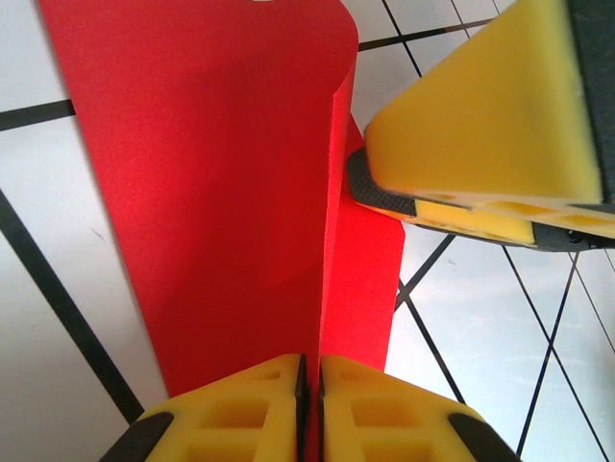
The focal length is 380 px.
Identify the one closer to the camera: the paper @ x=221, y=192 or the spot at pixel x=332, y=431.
I'd say the spot at pixel x=332, y=431.

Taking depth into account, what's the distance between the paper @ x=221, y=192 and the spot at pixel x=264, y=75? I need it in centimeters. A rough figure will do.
Approximately 5 centimeters.

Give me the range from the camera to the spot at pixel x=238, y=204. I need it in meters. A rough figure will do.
About 0.11 meters from the camera.

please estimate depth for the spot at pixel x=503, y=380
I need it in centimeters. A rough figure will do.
Roughly 18 centimeters from the viewpoint.

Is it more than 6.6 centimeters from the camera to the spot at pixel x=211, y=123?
yes

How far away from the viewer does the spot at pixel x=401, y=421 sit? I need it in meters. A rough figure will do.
About 0.07 meters from the camera.

